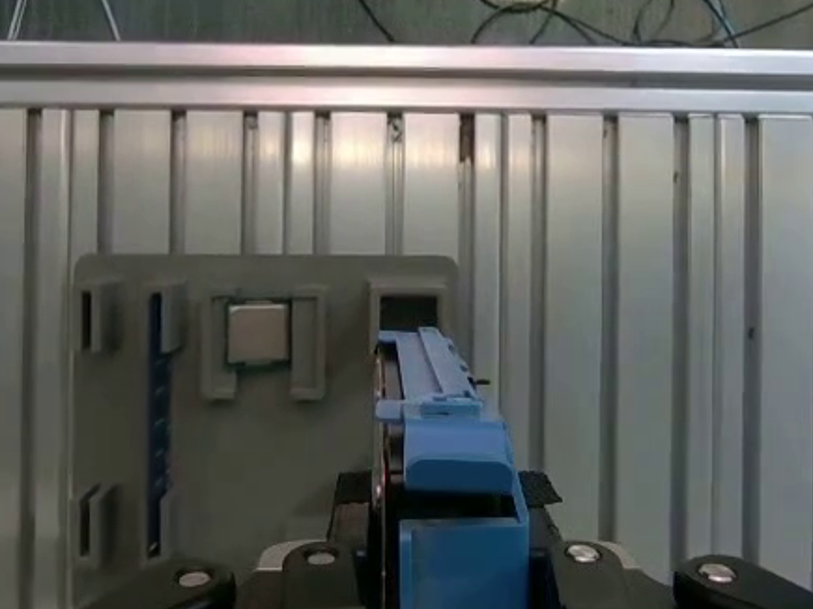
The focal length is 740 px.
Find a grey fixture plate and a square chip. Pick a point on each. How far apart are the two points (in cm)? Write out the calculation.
Grey fixture plate: at (262, 477), depth ≈ 39.6 cm
Square chip: at (255, 329), depth ≈ 38.9 cm
Gap in the image plane ≈ 8.0 cm
Depth gap = 39.6 - 38.9 = 0.7 cm
Total distance = √(gap in the image plane² + depth gap²) = √(8.0² + 0.7²) = 8.0 cm
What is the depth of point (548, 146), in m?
0.41
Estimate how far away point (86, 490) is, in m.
0.39
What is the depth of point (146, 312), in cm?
37.2
